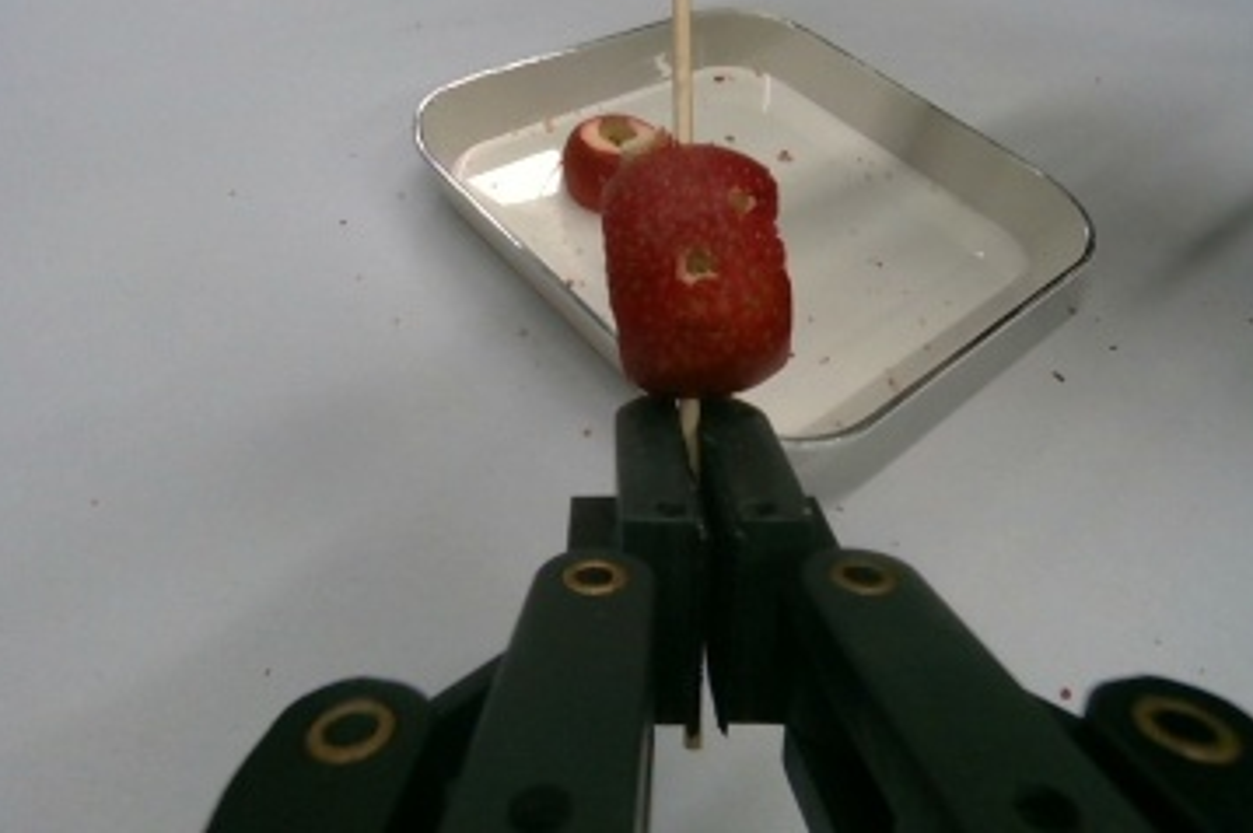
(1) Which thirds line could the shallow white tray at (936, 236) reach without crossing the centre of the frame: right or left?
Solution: right
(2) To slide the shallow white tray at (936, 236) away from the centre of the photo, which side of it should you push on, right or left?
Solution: left
